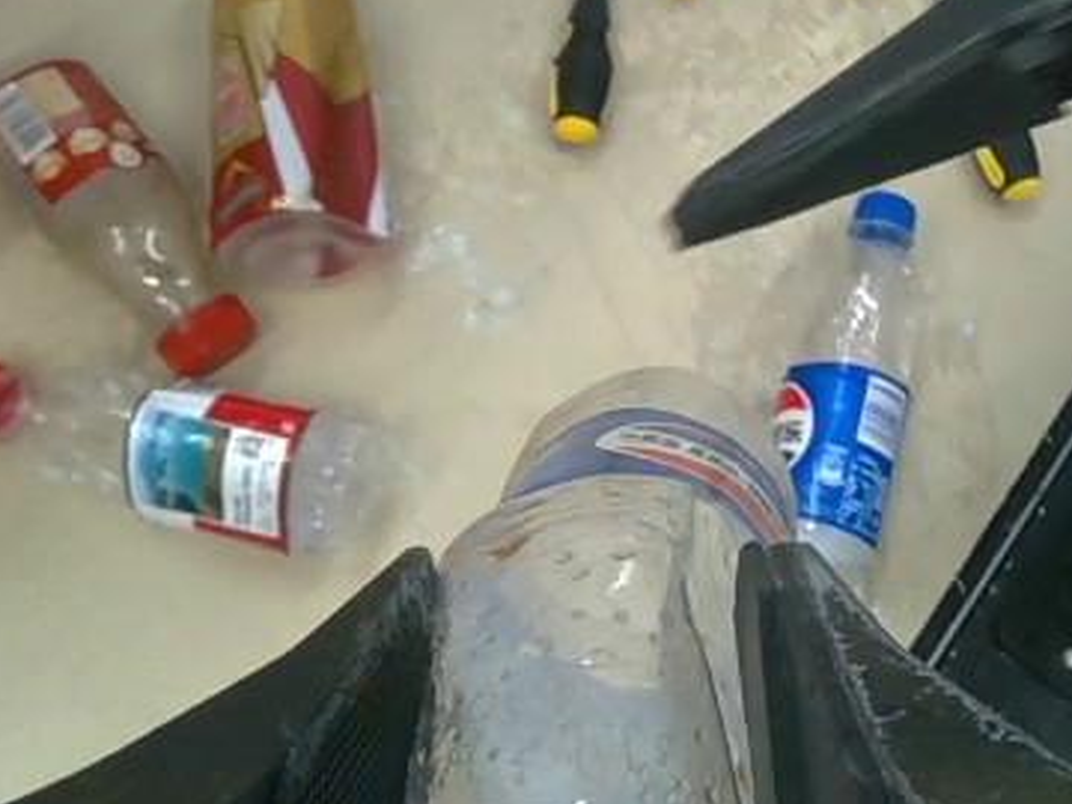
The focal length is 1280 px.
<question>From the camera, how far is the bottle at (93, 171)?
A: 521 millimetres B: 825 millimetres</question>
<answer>A</answer>
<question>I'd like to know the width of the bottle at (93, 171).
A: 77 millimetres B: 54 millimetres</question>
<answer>B</answer>
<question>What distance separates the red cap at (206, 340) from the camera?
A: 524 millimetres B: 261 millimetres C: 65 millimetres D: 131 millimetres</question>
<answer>A</answer>
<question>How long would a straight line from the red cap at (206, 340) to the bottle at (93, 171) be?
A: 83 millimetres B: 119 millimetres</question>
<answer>A</answer>
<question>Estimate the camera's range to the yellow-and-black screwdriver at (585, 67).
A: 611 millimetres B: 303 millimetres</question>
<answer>A</answer>
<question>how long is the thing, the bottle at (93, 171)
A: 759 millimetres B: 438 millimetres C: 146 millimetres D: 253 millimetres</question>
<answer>C</answer>
